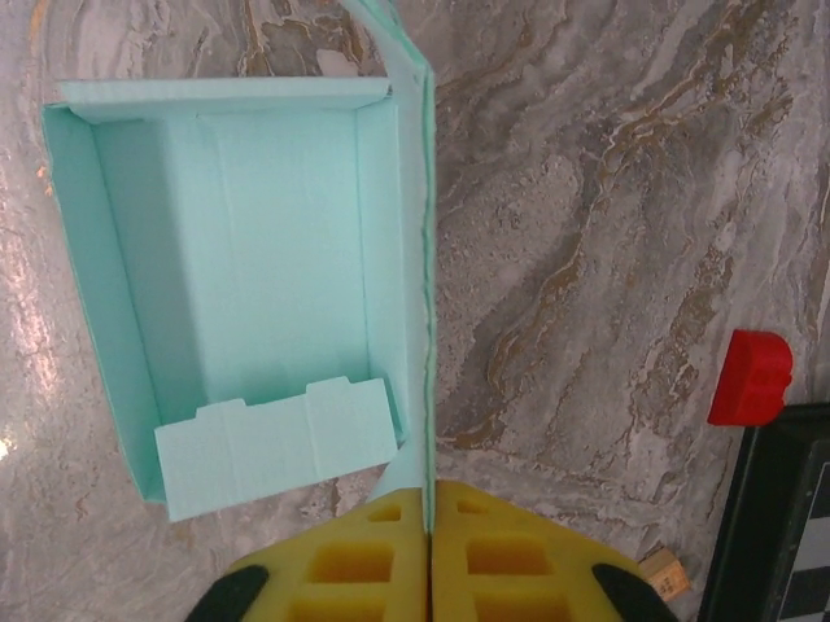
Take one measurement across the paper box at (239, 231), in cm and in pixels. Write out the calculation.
True span ≈ 16.3 cm
Opposite edges: (239, 79), (239, 502)
Span in pixels = 502 - 79 = 423 px
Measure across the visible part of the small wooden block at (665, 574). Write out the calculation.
True span ≈ 3.1 cm
Opposite edges: (652, 553), (677, 594)
Span in pixels = √((677 - 652)² + (594 - 553)²) = 48 px
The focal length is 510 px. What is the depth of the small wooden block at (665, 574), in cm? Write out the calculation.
Depth = focal length · true span / span in pixels = 510 · 3.1 / 48 = 32.9 cm
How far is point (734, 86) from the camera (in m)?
0.268
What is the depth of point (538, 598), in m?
0.059
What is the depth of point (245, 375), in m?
0.236
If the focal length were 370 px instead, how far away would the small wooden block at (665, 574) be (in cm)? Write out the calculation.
Depth = focal length · true span / span in pixels = 370 · 3.1 / 48 = 23.9 cm
